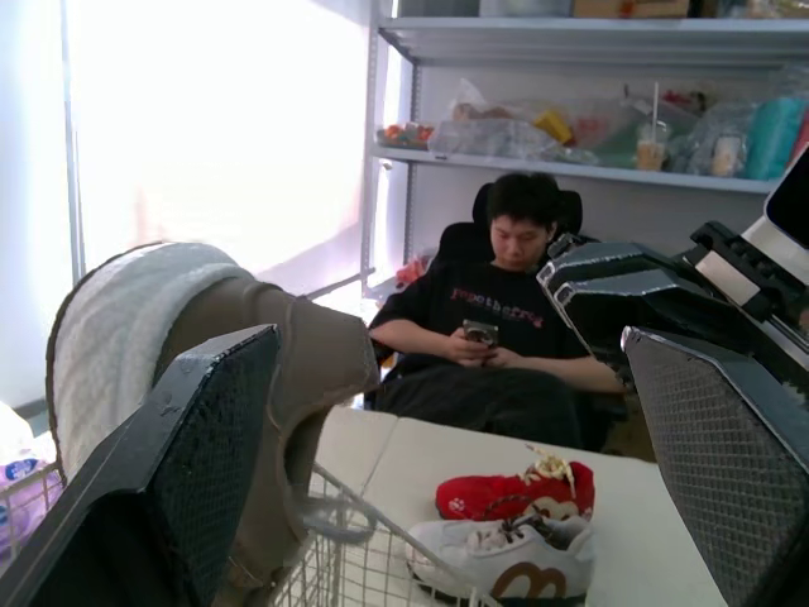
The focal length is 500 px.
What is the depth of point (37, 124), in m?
0.807
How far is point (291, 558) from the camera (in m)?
0.186
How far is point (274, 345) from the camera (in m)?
0.098
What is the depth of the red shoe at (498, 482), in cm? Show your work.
Physical size ~ 15.5 cm
Endpoints: (442, 483), (593, 481)
Size in the image = sqrt((593 - 442)**2 + (483 - 481)**2) = 151 px
Depth = focal length * physical size / size in the image = 500 * 15.5 / 151 = 51.3 cm
